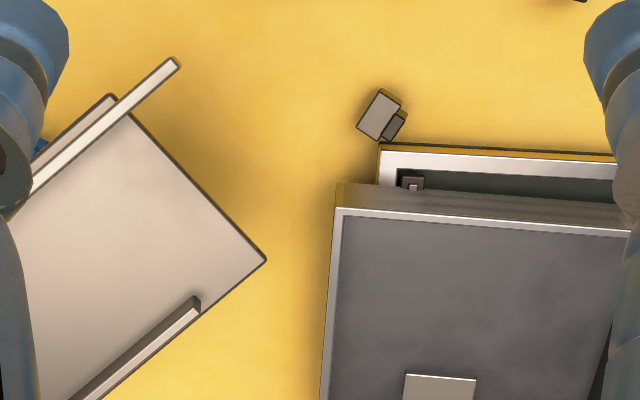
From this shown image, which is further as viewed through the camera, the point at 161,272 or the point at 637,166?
the point at 161,272

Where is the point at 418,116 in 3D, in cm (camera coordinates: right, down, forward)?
(7.3, -6.2, 42.9)

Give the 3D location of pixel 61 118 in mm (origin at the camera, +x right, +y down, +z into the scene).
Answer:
(-194, -61, 435)

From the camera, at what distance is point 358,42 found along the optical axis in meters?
0.41

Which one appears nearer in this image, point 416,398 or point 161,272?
point 161,272

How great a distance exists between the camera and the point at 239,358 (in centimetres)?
52.6

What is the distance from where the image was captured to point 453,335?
469 millimetres

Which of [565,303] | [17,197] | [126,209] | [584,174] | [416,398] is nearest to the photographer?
[17,197]

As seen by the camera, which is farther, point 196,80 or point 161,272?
point 196,80

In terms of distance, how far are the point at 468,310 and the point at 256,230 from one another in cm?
18.1

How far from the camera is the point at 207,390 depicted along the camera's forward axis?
543 mm

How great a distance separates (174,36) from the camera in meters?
0.41

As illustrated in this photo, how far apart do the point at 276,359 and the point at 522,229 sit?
0.26 meters

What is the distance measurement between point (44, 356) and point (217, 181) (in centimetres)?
17.2

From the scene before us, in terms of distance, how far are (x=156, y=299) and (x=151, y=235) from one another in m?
0.04

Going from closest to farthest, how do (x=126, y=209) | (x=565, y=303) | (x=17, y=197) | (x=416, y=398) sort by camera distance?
(x=17, y=197) → (x=126, y=209) → (x=565, y=303) → (x=416, y=398)

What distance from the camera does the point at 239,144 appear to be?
1.447ft

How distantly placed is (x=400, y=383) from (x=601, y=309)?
17.2 cm

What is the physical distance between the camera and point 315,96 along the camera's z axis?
0.42m

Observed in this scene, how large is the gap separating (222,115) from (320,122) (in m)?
0.07

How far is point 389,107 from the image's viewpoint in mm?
404

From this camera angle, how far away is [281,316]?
50.6 cm

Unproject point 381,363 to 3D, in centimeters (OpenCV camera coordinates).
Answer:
(5.1, 13.7, 48.4)
